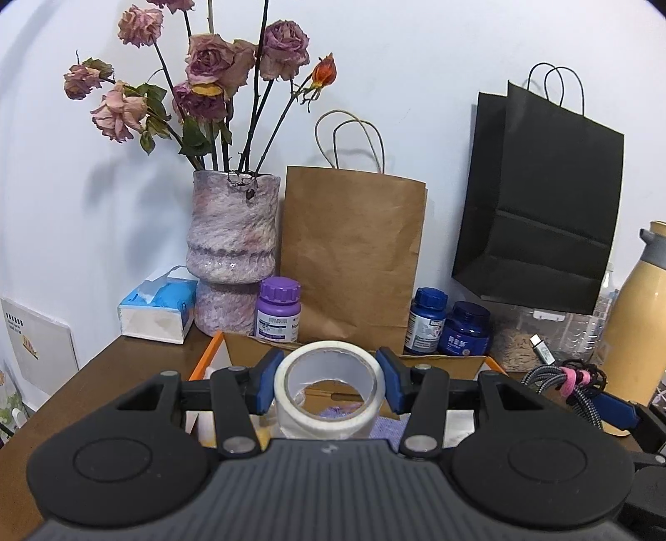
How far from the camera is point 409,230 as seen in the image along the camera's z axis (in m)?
0.424

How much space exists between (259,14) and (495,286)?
22.96 inches

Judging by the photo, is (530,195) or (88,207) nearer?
(530,195)

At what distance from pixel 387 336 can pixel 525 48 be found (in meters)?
0.589

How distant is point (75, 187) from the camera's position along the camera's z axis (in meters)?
0.478

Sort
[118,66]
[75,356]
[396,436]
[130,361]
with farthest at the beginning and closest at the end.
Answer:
[75,356], [118,66], [130,361], [396,436]

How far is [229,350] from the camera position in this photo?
0.322 m

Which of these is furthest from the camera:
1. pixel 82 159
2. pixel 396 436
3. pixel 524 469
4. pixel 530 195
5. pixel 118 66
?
pixel 82 159

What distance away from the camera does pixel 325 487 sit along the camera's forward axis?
1.84 inches

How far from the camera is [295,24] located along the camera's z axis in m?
0.248

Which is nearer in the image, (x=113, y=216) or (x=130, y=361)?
(x=130, y=361)

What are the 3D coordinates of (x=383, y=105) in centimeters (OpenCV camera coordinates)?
(8.3, -27.1, 43.1)

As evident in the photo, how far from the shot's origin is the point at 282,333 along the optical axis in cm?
40.3

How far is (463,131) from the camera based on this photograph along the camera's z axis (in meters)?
0.436

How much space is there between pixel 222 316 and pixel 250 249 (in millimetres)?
108

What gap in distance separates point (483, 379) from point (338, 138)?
0.439m

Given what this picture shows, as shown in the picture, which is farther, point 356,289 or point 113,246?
point 113,246

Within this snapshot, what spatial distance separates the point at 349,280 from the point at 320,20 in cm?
43.5

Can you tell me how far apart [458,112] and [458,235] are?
20.8 cm

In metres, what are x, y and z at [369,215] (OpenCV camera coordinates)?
(0.052, -0.084, 0.413)

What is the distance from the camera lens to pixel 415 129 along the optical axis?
0.440 metres

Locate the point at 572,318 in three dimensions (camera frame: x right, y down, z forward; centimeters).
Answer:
(52.9, 9.1, 52.5)

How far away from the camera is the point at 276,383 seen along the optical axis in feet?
0.385
